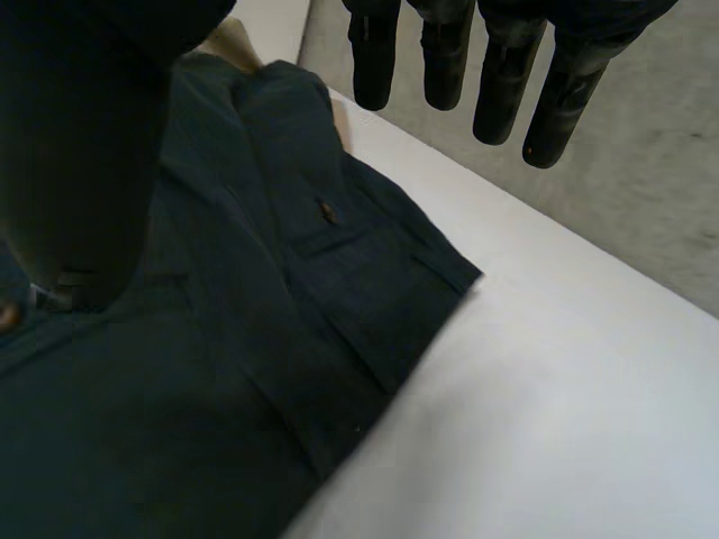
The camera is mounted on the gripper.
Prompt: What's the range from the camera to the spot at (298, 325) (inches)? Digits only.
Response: 11.0

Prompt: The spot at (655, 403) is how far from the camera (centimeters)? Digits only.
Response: 32.8

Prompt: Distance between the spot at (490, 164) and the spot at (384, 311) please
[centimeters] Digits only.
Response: 45.9

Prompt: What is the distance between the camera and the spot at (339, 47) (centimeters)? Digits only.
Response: 85.2

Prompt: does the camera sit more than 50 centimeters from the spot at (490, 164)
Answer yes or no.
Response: Yes

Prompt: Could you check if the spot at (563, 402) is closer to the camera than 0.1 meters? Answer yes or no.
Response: No

